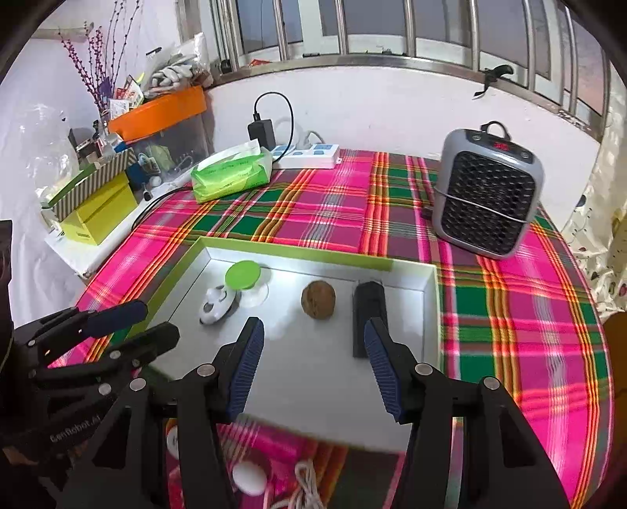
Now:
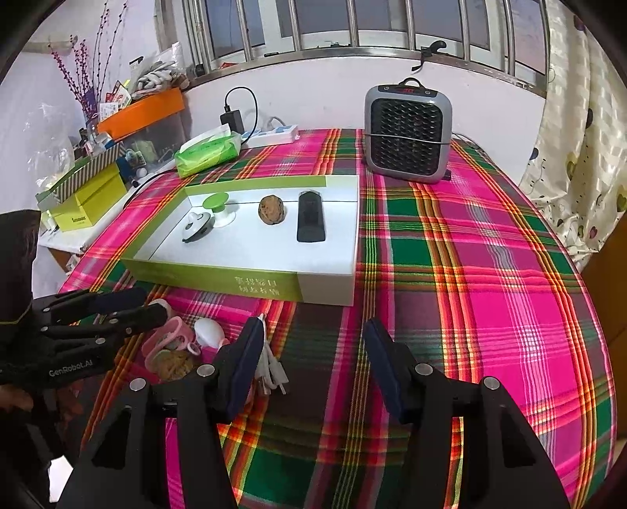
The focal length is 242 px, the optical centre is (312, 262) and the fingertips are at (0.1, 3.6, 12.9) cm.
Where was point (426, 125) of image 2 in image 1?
[515, 198]
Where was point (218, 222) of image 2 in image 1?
[246, 301]
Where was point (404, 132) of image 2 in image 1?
[486, 199]
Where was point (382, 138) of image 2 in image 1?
[461, 203]
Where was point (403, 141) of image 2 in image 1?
[484, 211]
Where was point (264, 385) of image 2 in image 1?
out of view
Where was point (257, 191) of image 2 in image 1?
[298, 261]
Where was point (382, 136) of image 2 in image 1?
[460, 201]
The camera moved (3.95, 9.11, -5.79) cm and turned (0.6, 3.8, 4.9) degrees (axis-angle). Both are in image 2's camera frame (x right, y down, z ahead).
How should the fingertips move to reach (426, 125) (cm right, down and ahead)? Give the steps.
In image 1: (515, 198)
Lens distortion: too large to triangulate
Estimated depth ≈ 23.6 cm
Right of the camera ≈ 14.0 cm
Down from the camera ≈ -16.7 cm
From the fingertips = (right, down, depth) - fingertips = (14.0, -16.7, 23.6) - (0.1, 3.6, 12.9) = (13.9, -20.3, 10.7) cm
If I closed now, would that point be between the fingertips? no
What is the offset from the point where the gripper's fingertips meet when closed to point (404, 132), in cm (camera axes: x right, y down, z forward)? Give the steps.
In image 1: (486, 199)
Lens distortion: too large to triangulate
Estimated depth ≈ 25.7 cm
Right of the camera ≈ 11.7 cm
Down from the camera ≈ -16.4 cm
From the fingertips = (right, down, depth) - fingertips = (11.7, -16.4, 25.7) - (0.1, 3.6, 12.9) = (11.6, -20.0, 12.8) cm
If I closed now, would that point be between the fingertips? no
